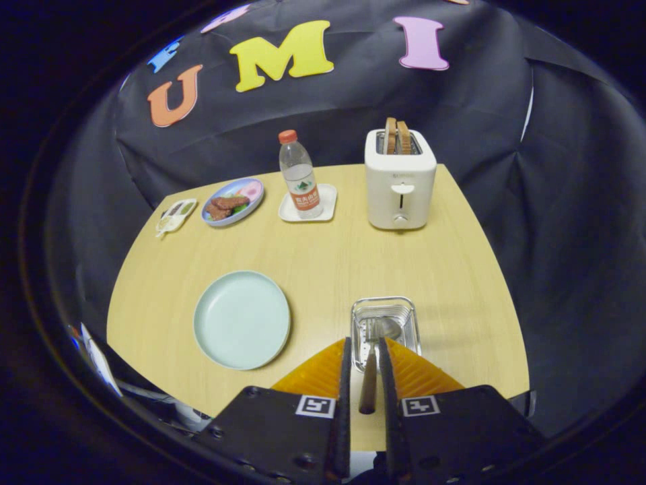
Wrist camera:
[request] what is distance of the table at (336,250) to the camera
Reply in plain English.
[reply] Relative to the camera, the table at (336,250) sits at a depth of 16.8 inches.
[request] Are the camera and the bare plate at (241,320) separated by more than 30 inches? (Y/N)
[reply] N
[request] please estimate depth for point (387,142)
Reply in plain English.
[reply] The estimated depth of point (387,142) from the camera is 13.7 inches.
[request] The toaster at (400,180) — depth? Reply in plain English.
[reply] From the look of it, the toaster at (400,180) is 12.5 inches from the camera.
[request] what depth is point (310,340) at
Reply in plain English.
[reply] Seen from the camera, point (310,340) lies at a depth of 12.4 inches.
[request] how far is it point (506,250) to the bare plate at (241,320)
Reply in plain English.
[reply] A string stretched from point (506,250) to the bare plate at (241,320) would measure 38.1 inches.
